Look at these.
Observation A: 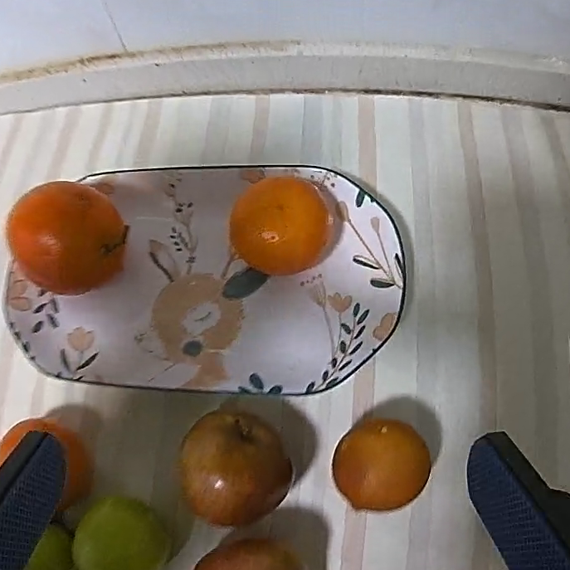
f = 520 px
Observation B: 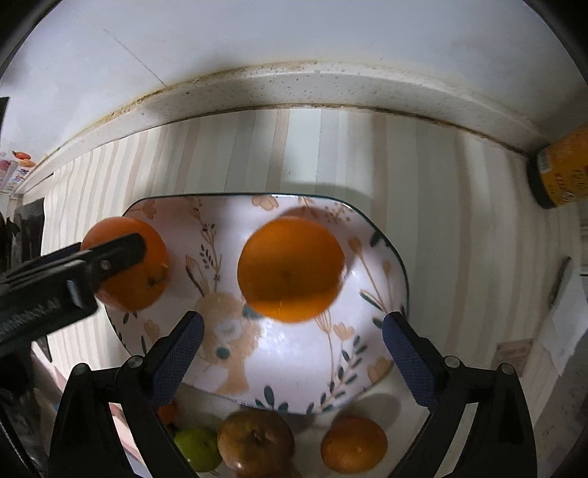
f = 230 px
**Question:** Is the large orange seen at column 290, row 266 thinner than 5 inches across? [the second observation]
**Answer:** Yes

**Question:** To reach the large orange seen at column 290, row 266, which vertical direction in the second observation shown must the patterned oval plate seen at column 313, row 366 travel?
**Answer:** up

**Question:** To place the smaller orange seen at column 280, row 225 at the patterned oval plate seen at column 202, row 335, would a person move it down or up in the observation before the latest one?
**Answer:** down

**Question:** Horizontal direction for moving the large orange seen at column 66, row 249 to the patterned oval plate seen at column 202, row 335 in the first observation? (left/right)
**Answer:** right

